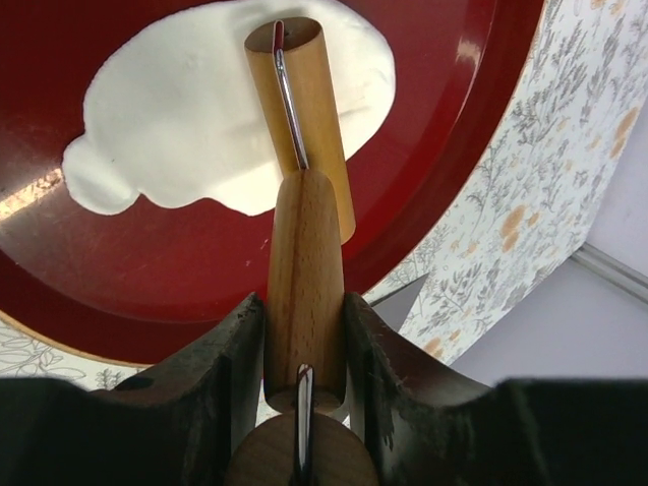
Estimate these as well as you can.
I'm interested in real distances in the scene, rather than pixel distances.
The straight-line distance between point <251, 197> and point <233, 272> is 5 centimeters.
The vector from point <213, 153> to point <34, 197> has a length of 7 centimeters.
By my estimate, point <144, 339> is 22 centimeters from the camera.
By my estimate, point <213, 153> is 19 centimeters from the camera.
